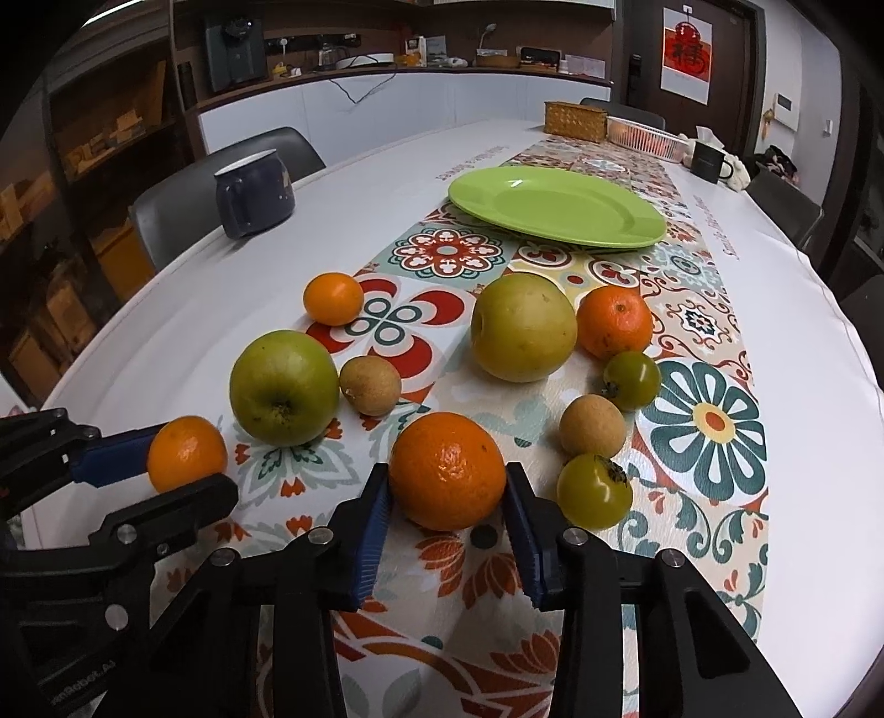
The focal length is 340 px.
In terms of distance to the camera, between the runner and the small green fruit the larger belongs to the runner.
Measured from the camera, the larger orange is 4 inches away.
